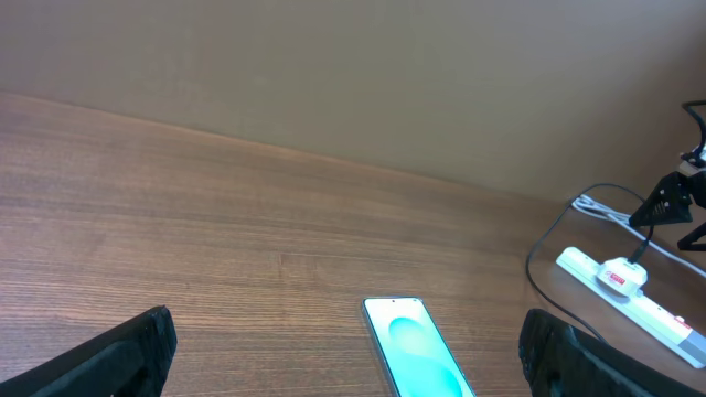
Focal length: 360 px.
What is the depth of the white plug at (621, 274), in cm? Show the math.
Real size ≈ 4.5 cm
Endpoints: (613, 289), (629, 263)
Size in the image = √((629 - 613)² + (289 - 263)²) = 31 px
Depth = focal length × real size / size in the image = 360 × 4.5 / 31 = 52.3 cm
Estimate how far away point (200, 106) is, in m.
0.561
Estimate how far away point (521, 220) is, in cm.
69.0
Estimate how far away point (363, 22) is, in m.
0.543
